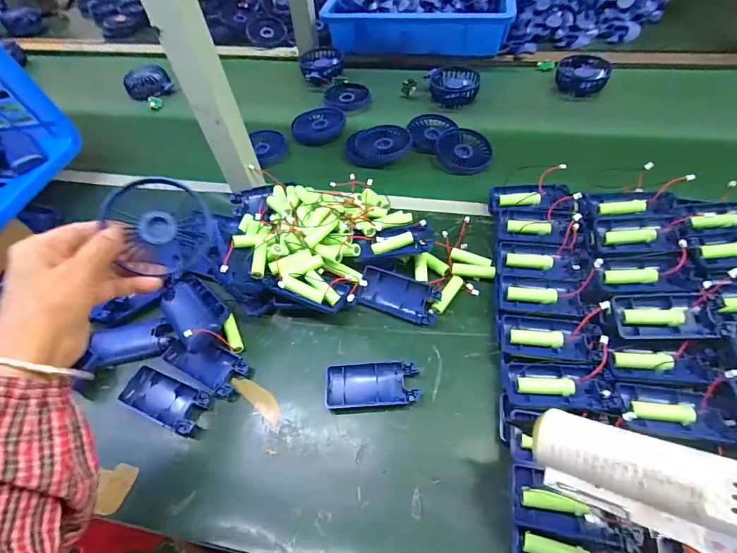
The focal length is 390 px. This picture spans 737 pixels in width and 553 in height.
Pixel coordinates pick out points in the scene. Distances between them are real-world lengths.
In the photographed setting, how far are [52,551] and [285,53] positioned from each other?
87.3cm

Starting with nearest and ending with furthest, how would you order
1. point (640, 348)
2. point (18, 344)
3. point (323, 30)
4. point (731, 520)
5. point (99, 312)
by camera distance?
point (731, 520) → point (18, 344) → point (640, 348) → point (99, 312) → point (323, 30)

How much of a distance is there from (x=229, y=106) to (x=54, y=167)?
283mm

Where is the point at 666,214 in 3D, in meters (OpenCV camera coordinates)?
(0.337, -0.071, 0.446)

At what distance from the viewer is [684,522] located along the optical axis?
0.676 feet

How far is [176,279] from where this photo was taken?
469 millimetres

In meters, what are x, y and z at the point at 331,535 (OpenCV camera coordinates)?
(-0.032, 0.222, 0.336)

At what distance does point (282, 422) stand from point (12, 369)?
0.22m

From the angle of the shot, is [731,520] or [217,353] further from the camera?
[217,353]

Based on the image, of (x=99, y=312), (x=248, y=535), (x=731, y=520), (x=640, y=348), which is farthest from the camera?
(x=99, y=312)

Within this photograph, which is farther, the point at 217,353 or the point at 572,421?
the point at 217,353

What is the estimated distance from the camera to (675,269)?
1.314 ft

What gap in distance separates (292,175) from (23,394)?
459 mm

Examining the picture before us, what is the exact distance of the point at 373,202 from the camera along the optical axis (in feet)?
1.71

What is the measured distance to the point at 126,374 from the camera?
1.445 feet

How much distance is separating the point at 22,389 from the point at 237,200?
35.2 cm

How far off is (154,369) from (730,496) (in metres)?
0.47

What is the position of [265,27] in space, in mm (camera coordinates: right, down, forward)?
(-225, -546, 861)

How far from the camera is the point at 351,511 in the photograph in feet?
1.14

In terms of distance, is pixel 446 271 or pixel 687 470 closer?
pixel 687 470

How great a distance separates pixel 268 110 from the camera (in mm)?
890

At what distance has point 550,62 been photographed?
73.8 centimetres

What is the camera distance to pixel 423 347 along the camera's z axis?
0.43 meters
